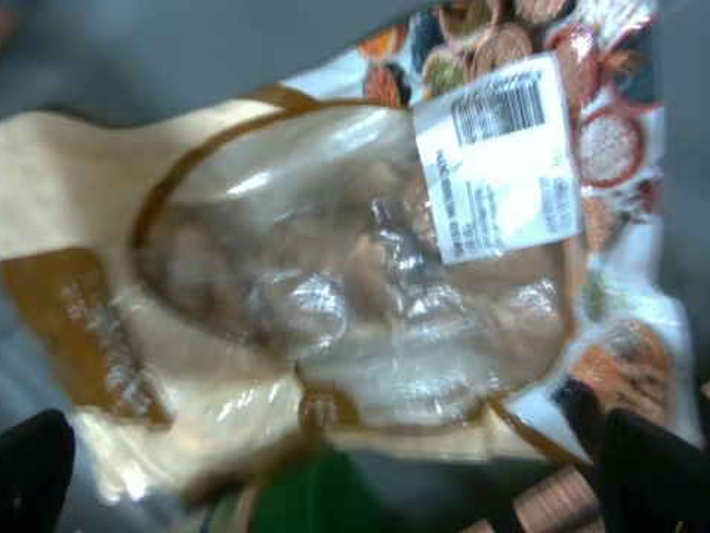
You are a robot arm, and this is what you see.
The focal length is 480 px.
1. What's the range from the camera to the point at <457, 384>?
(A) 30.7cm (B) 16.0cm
(B)
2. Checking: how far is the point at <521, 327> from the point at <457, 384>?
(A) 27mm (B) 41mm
(A)
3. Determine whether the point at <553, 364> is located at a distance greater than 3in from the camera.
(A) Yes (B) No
(A)
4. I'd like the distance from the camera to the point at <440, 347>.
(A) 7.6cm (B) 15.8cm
(B)
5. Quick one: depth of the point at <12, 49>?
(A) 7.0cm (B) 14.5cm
(B)
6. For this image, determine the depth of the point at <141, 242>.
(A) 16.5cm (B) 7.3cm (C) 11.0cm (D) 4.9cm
(A)
